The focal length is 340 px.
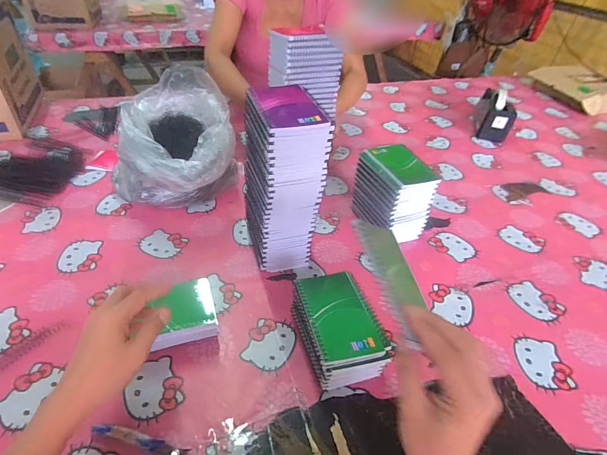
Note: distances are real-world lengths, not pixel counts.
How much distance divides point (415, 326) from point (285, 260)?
1.126 ft

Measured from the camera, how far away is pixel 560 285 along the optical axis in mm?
687

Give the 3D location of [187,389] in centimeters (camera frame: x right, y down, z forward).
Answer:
(-15.9, 22.0, 45.2)

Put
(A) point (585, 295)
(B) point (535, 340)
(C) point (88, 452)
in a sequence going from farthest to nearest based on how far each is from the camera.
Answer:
1. (A) point (585, 295)
2. (B) point (535, 340)
3. (C) point (88, 452)

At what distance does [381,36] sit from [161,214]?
232.5 centimetres

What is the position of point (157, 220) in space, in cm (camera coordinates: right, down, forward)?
(-31.0, -1.5, 69.3)

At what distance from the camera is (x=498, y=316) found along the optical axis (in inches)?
24.08

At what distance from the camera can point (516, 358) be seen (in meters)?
0.558

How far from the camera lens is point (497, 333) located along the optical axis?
1.922 feet

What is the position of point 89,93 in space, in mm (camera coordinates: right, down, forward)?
(-1405, -880, 2116)

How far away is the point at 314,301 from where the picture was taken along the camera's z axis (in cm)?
48.6

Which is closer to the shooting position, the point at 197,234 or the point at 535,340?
the point at 535,340

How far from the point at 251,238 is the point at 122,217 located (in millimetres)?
282

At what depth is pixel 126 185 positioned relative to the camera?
2.195ft

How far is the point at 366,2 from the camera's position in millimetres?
2362

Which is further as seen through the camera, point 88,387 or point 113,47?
point 113,47

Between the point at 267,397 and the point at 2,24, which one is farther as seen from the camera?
the point at 2,24

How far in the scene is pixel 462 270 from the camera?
687mm

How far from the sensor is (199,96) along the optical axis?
0.745m

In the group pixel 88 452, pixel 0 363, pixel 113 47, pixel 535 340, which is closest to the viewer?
pixel 88 452

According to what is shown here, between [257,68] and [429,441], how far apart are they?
104.1 centimetres

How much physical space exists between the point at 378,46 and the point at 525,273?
225.2 centimetres

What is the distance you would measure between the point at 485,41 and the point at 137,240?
2.349 meters
